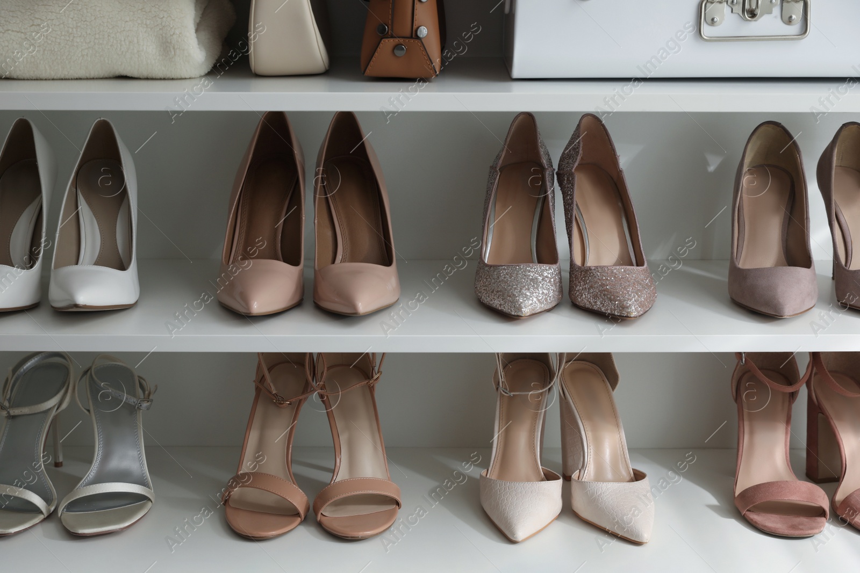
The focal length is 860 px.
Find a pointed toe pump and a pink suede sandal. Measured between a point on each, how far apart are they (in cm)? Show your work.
Pointed toe pump: at (601, 227), depth ≈ 76.8 cm
Pink suede sandal: at (766, 447), depth ≈ 81.5 cm
Difference in the image plane ≈ 26.4 cm
Depth difference = 81.5 − 76.8 = 4.7 cm
Straight-line distance = √(difference in the image plane² + depth difference²) = √(26.4² + 4.7²) = 26.8 cm
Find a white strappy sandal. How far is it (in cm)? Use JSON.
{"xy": [113, 452], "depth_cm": 79.8}
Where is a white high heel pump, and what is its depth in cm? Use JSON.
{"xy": [98, 229], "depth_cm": 74.3}
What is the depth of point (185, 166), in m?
0.79
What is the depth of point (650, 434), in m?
0.91
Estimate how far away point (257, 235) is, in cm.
75.8
